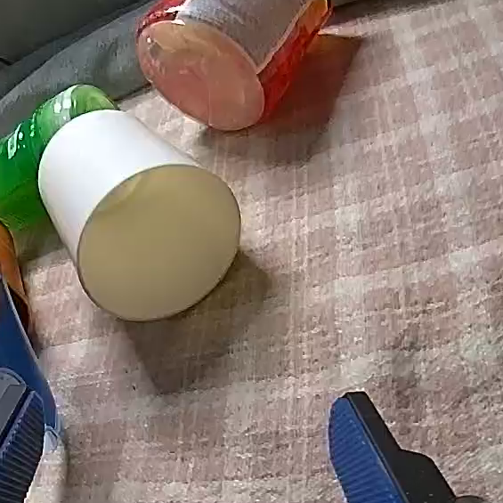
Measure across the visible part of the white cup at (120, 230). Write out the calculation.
Physical size ≈ 6.5 cm
Edge pixels: (82, 285), (177, 150)
Apparent size = √((177 − 82)² + (285 − 150)²) = 165 px
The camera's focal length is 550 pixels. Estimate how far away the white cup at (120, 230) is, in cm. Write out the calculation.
Depth = focal length × physical size / apparent size = 550 × 6.5 / 165 = 21.7 cm
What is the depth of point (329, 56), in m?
0.300
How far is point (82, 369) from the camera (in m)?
0.262
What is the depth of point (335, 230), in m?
0.230
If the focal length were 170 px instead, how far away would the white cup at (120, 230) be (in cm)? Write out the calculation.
Depth = focal length × physical size / apparent size = 170 × 6.5 / 165 = 6.7 cm
